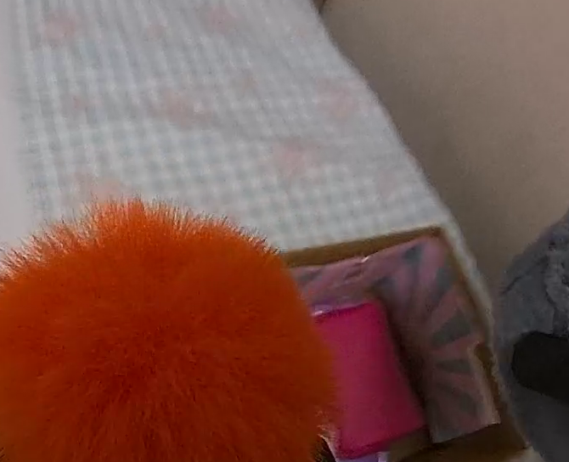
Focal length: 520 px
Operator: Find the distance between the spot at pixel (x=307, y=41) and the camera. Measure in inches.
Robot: 25 in
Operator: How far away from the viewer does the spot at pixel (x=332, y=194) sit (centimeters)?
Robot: 52 cm
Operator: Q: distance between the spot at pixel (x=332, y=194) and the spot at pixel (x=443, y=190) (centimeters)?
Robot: 25 cm
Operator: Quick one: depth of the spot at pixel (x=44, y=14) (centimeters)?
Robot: 52 cm
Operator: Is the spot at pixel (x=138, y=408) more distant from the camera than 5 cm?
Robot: Yes
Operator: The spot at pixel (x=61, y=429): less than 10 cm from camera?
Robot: Yes
